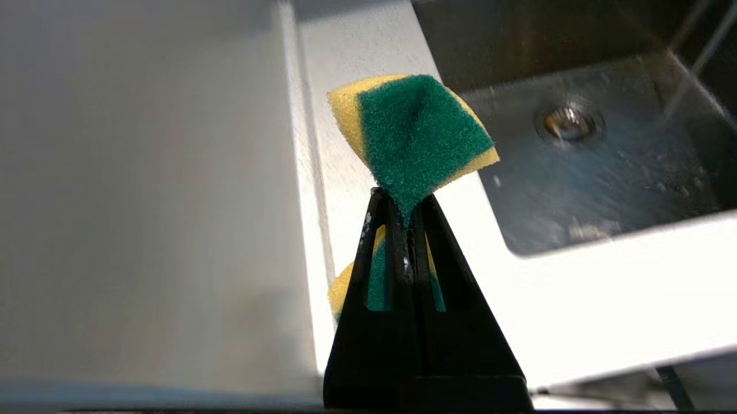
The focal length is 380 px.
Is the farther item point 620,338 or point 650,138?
point 650,138

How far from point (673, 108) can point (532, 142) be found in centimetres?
23.2

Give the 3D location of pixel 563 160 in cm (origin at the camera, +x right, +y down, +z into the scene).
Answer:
(30.8, -8.3, 59.5)

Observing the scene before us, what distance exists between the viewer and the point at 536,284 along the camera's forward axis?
12.21 inches

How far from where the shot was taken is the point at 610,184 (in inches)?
22.18

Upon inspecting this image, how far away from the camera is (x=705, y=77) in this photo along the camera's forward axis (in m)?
0.601

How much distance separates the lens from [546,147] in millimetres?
608

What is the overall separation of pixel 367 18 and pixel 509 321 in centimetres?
36.4

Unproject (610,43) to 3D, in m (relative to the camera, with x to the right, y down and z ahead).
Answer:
(0.396, -0.278, 0.614)

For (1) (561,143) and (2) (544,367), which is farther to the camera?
(1) (561,143)

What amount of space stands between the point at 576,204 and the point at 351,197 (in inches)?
14.66

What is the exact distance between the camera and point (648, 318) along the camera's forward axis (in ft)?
0.953

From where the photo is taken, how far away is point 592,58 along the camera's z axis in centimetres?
63.2

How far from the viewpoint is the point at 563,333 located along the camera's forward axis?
29.1 centimetres

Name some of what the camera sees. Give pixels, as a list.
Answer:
- green-and-yellow sponge [417, 132]

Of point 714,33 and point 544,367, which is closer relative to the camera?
point 544,367

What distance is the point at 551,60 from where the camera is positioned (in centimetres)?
62.3

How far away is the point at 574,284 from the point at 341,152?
0.255 m
